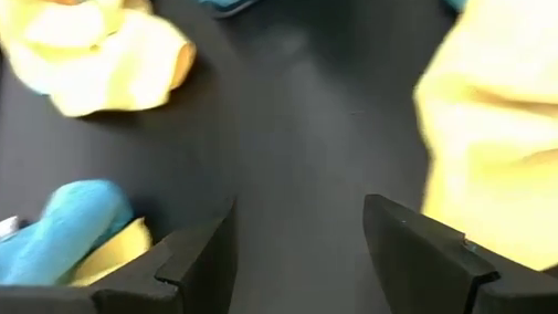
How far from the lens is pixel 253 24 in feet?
1.027

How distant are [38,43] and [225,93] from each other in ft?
0.669

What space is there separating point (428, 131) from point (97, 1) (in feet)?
1.054

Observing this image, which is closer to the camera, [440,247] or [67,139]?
[440,247]

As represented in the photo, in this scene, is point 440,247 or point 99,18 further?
point 99,18

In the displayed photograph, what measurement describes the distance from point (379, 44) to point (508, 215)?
14.2 cm

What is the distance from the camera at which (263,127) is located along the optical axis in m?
0.277

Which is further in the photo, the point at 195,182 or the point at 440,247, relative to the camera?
the point at 195,182

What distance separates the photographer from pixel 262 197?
0.260m

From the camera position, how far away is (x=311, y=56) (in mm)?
279

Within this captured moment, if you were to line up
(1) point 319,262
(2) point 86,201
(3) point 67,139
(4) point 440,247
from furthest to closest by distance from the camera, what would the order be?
(3) point 67,139 > (2) point 86,201 > (1) point 319,262 > (4) point 440,247

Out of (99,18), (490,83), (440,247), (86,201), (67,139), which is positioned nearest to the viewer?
(440,247)

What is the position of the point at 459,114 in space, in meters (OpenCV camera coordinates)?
(0.098, -0.023, 0.198)

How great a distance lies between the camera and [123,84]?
324 mm

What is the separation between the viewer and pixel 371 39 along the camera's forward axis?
0.262 m

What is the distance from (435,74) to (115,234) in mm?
268

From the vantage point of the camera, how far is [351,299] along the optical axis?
21.7 cm

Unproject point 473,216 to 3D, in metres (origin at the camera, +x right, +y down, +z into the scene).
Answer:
(0.101, 0.031, 0.188)

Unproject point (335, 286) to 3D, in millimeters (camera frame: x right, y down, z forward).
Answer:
(35, 81, 223)

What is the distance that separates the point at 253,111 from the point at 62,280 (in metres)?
0.189

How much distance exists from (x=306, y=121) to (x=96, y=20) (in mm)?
219

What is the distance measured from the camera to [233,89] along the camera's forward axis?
0.985 feet

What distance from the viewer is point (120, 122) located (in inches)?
13.56
